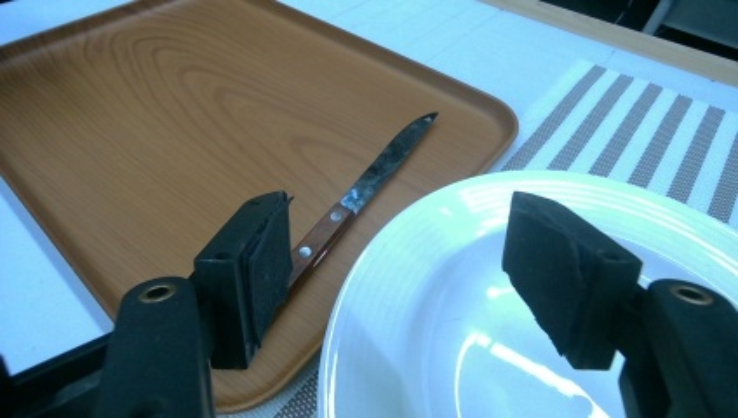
Q: What's the as-the-crow-flies distance from the spot at pixel (248, 272) to the spot at pixel (686, 79)? Give it in millimetres. Answer in JSON.
A: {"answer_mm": 404}
Q: Find the distance between the spot at pixel (315, 218) and the camera. Give it in millimetres. Answer in JSON.
A: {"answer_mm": 217}
Q: From the camera's point of view, which is nearer: the spot at pixel (60, 80) or the spot at pixel (131, 197)? Answer in JSON.
A: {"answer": "spot at pixel (131, 197)"}
